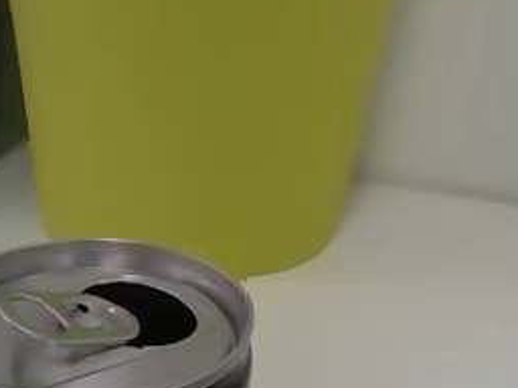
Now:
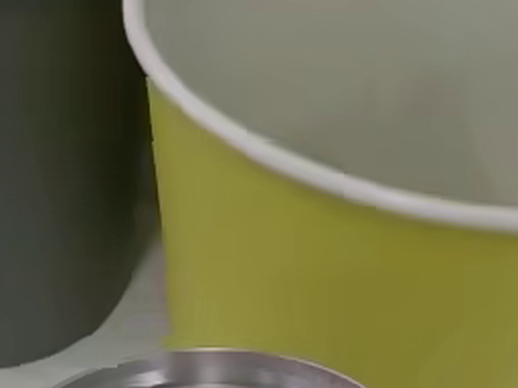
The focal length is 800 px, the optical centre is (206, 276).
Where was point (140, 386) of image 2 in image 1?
moved
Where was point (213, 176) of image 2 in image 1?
out of view
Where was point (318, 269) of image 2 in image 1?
out of view
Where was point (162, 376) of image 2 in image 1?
moved
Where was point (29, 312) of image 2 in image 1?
out of view
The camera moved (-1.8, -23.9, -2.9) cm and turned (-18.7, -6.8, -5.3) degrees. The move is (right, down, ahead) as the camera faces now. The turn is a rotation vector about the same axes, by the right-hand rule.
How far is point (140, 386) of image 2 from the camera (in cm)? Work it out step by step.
Match in image 1: it moved, so can't triangulate
Depth by eye ≈ 12.2 cm
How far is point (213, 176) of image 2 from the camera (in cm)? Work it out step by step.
Match in image 1: out of view, so can't triangulate
Depth by eye ≈ 22.2 cm
